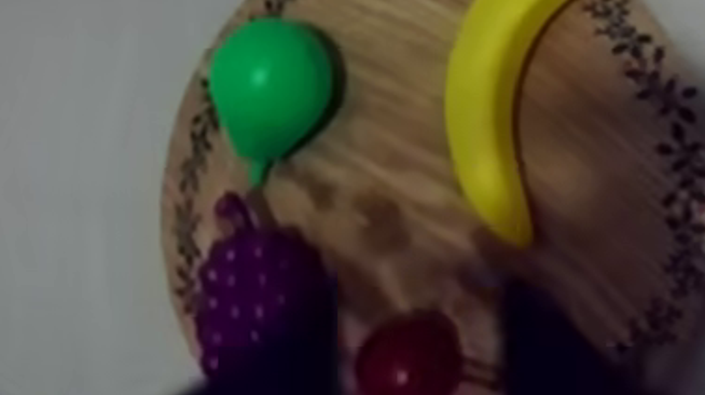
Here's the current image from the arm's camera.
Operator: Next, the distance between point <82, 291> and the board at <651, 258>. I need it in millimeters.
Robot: About 368 mm apart.
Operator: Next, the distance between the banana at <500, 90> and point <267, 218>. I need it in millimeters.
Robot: About 155 mm apart.
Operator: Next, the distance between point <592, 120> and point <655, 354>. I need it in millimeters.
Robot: About 111 mm apart.
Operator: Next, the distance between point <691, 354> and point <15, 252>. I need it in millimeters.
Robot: About 469 mm apart.
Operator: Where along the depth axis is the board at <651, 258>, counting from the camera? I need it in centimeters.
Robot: Close to 29.8 cm.
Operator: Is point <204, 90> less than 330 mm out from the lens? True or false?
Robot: False.
